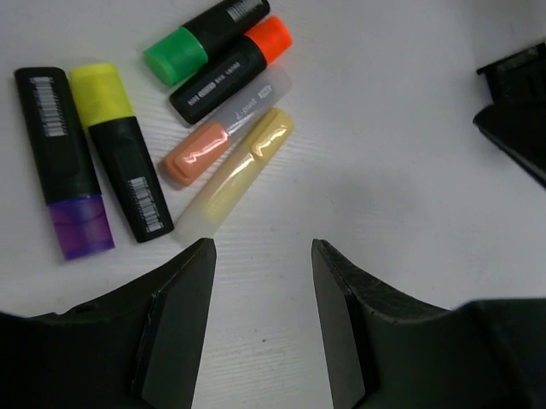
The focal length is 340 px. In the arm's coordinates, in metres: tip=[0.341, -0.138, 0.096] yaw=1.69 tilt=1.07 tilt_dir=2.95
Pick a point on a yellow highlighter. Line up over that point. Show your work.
Yellow highlighter: at (207, 212)
Where the gripper would land: (204, 245)
Error right in the image ≈ -0.003 m
Error up in the image ≈ 0.020 m
Image right, in the arm's axes = (cos(yaw), sin(yaw)) = (cos(1.69), sin(1.69)) = (-0.119, 0.993)
Image up, in the arm's axes = (-sin(yaw), cos(yaw)) = (-0.993, -0.119)
Move = error right × image right + error up × image up = -0.003 × (-0.119, 0.993) + 0.020 × (-0.993, -0.119) = (-0.020, -0.005) m
Target = tip + move = (0.341, -0.138) + (-0.020, -0.005) = (0.321, -0.143) m
Length of the move = √((-0.020)² + (-0.005)²) = 0.021 m
Lined up already (within 0.02 m)? 0.021 ≥ 0.02, so no
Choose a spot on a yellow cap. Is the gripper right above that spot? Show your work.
Yellow cap: at (101, 98)
Where the gripper would land: (204, 245)
Error right in the image ≈ -0.067 m
Error up in the image ≈ 0.083 m
Image right, in the arm's axes = (cos(yaw), sin(yaw)) = (cos(1.69), sin(1.69)) = (-0.119, 0.993)
Image up, in the arm's axes = (-sin(yaw), cos(yaw)) = (-0.993, -0.119)
Move = error right × image right + error up × image up = -0.067 × (-0.119, 0.993) + 0.083 × (-0.993, -0.119) = (-0.074, -0.076) m
Target = tip + move = (0.341, -0.138) + (-0.074, -0.076) = (0.267, -0.214) m
Length of the move = √((-0.074)² + (-0.076)²) = 0.106 m
Lined up (within 0.02 m)? 0.106 ≥ 0.02, so no
